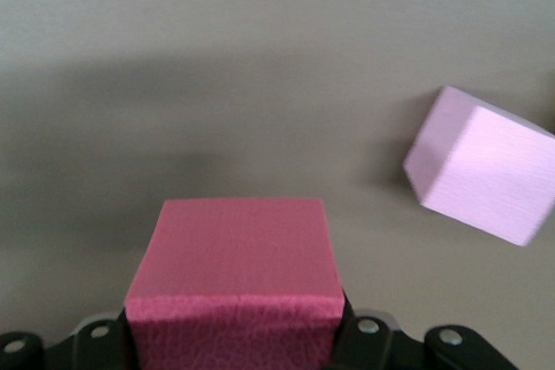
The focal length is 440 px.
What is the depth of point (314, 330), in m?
0.117
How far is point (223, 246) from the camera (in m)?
0.138
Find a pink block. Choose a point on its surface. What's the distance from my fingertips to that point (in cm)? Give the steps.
Where the fingertips would meet: at (243, 282), depth ~ 16.4 cm
Pink block: at (484, 167), depth ~ 22.5 cm
Forward = object depth - fingertip depth = 22.5 - 16.4 = 6.1 cm
Right of the fingertips ~ 11.9 cm
Down from the fingertips ~ -3.6 cm
Total distance = sqrt(forward**2 + right**2 + down**2) = sqrt(6.1**2 + 11.9**2 + (-3.6)**2) = 13.8 cm
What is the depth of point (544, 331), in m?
0.318
